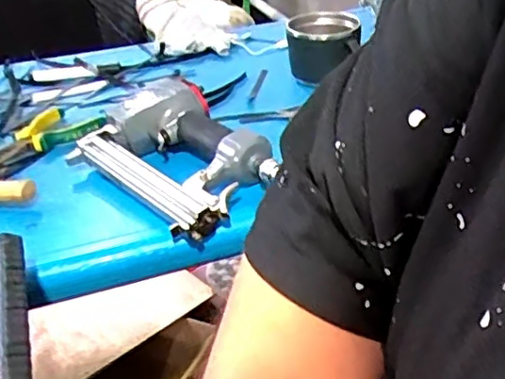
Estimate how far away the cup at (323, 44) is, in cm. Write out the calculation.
Opposite edges: (286, 38), (361, 38)
Real span: about 10.9 cm
Apparent span = 361 - 286 = 75 px
Focal length: about 590 px
Depth = focal length * real span / apparent span = 590 * 10.9 / 75 = 85.7 cm
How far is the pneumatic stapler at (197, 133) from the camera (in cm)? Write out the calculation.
Opposite edges: (67, 156), (276, 171)
Real span: about 22.1 cm
Apparent span = sqrt((276 - 67)^2 + (171 - 156)^2) = 210 px
Depth = focal length * real span / apparent span = 590 * 22.1 / 210 = 62.1 cm
